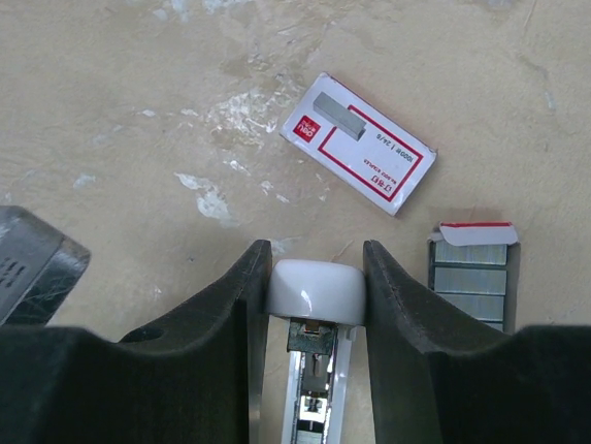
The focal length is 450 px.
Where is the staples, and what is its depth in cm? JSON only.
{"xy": [472, 281], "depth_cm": 21.8}
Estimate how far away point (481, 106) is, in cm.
22.3
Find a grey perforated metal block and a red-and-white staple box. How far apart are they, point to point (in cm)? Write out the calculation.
Grey perforated metal block: pixel (5, 263), depth: about 10.8 cm
Red-and-white staple box: pixel (359, 141), depth: about 21.3 cm
Difference in the image plane: about 10.4 cm
Depth difference = 21.3 - 10.8 = 10.5 cm
Total distance = sqrt(difference in the image plane^2 + depth difference^2) = sqrt(10.4^2 + 10.5^2) = 14.8 cm
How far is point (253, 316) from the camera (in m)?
0.103
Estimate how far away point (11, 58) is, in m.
0.244
